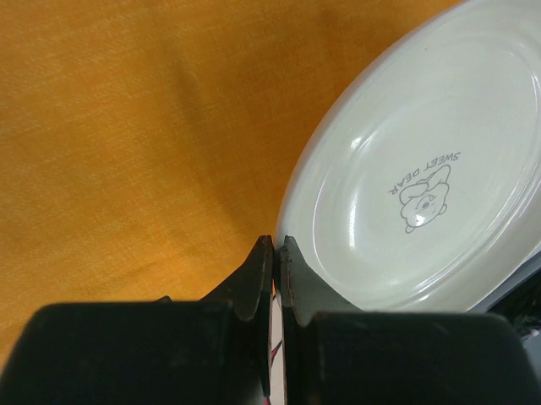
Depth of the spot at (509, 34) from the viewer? around 14.3 cm
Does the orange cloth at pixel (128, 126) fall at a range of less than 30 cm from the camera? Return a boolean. true
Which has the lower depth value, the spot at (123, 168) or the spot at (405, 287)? the spot at (123, 168)
